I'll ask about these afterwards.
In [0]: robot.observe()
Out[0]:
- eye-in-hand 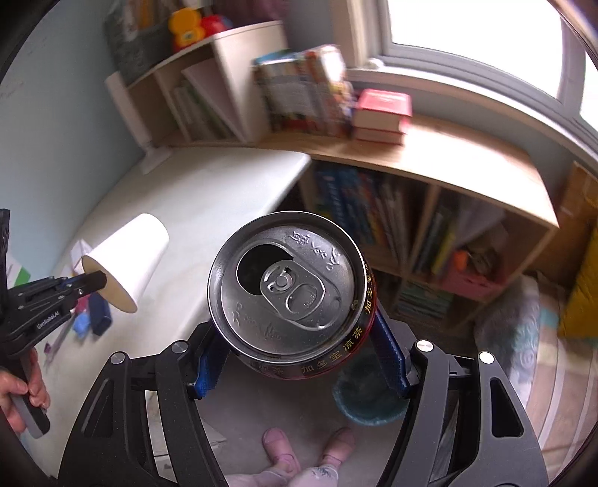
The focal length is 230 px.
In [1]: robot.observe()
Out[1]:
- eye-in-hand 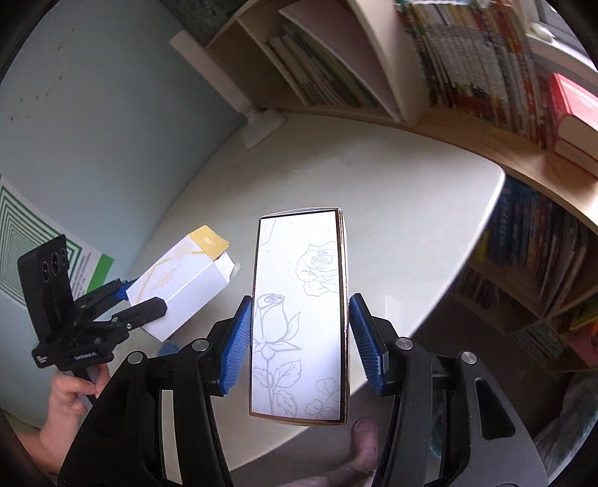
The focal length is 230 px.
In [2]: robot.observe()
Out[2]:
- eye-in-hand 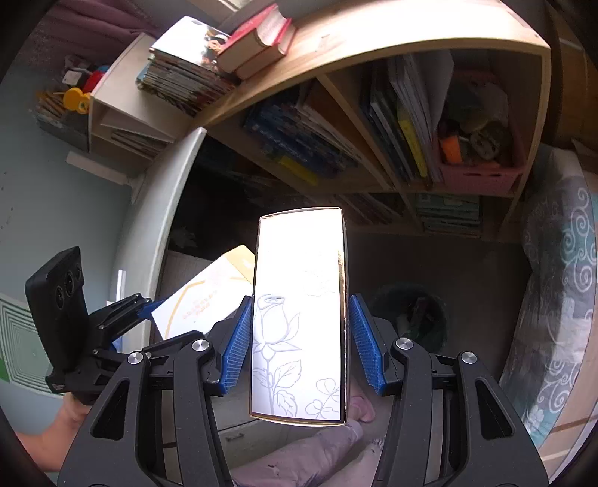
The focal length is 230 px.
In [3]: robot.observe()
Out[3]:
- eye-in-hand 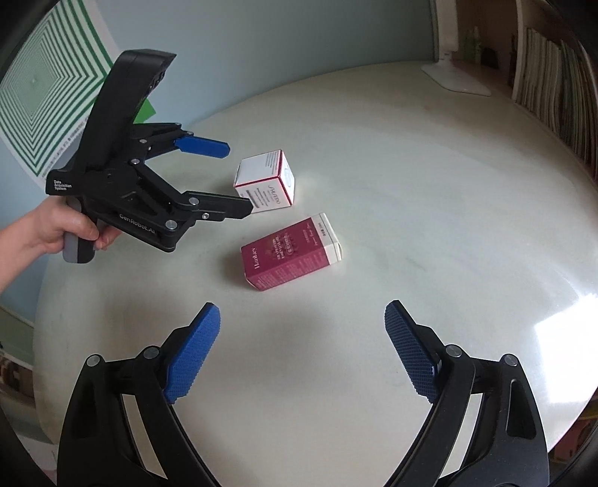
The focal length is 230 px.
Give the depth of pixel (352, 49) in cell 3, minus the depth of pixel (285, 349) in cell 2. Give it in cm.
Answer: 26.6cm
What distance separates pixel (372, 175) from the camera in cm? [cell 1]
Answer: 27.7cm
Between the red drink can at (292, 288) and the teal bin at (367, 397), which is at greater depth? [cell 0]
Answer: the teal bin
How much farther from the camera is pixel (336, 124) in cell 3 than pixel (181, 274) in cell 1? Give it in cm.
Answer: 8.4cm
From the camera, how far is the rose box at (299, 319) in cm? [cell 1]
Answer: 10.5cm
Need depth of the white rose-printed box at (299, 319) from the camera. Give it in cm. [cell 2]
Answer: 10.4cm
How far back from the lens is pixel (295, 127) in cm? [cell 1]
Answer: 44.1cm
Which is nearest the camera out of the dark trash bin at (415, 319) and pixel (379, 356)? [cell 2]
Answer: pixel (379, 356)
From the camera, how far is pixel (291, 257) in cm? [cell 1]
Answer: 12.0cm
